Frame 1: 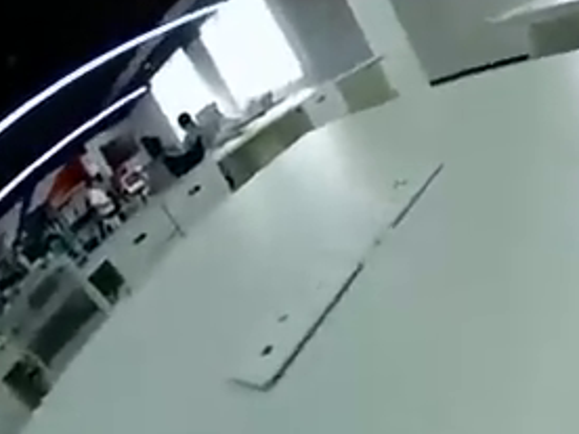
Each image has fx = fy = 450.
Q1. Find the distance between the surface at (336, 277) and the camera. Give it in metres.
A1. 0.364

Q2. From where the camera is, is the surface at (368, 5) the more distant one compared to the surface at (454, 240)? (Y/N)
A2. Y

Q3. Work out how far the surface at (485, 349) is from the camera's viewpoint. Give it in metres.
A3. 0.201

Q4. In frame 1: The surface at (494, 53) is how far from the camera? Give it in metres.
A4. 4.458

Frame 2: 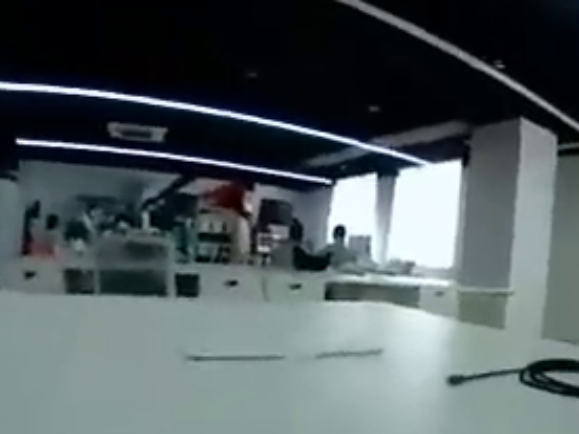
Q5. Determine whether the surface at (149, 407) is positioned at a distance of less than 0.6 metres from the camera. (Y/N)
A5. Y

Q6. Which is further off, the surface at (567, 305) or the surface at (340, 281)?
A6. surface at (567, 305)

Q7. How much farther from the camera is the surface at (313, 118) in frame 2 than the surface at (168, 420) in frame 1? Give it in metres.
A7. 5.212

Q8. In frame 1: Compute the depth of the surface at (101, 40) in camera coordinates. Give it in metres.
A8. 4.531

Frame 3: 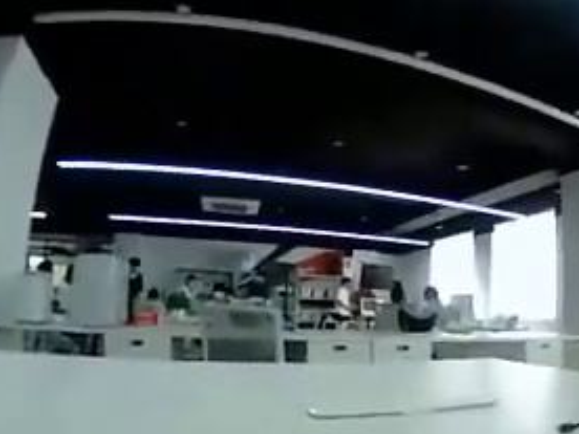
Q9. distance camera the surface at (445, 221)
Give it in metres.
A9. 6.239

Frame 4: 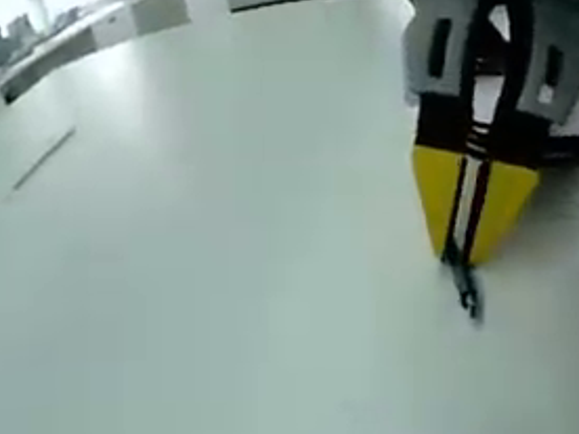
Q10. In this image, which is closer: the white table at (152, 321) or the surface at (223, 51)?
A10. white table at (152, 321)

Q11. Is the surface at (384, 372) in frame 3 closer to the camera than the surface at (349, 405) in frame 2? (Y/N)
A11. N

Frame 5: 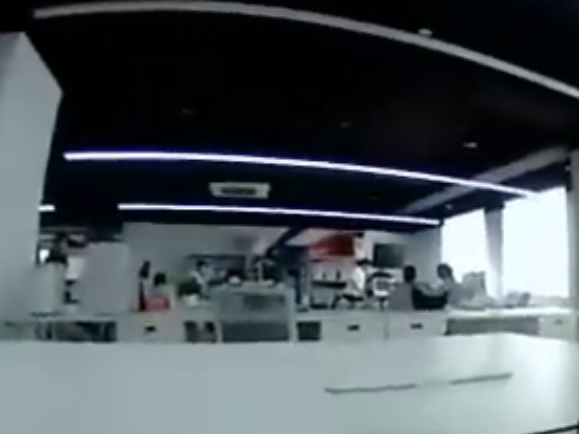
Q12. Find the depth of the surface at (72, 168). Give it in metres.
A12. 5.500

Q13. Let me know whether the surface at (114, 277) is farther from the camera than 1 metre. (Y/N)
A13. Y

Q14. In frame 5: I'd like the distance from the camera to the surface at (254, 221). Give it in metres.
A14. 6.617

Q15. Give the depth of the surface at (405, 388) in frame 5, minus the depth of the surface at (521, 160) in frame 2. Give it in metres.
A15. -3.891

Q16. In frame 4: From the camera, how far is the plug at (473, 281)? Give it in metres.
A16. 0.170

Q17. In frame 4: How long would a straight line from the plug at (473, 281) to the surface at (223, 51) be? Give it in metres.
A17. 0.496

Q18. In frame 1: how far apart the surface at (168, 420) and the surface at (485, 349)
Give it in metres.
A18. 0.268

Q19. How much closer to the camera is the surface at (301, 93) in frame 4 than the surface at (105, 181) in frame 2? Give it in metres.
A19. 6.832

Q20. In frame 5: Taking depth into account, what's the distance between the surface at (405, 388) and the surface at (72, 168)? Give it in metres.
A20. 5.957

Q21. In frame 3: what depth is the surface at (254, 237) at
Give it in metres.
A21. 6.830

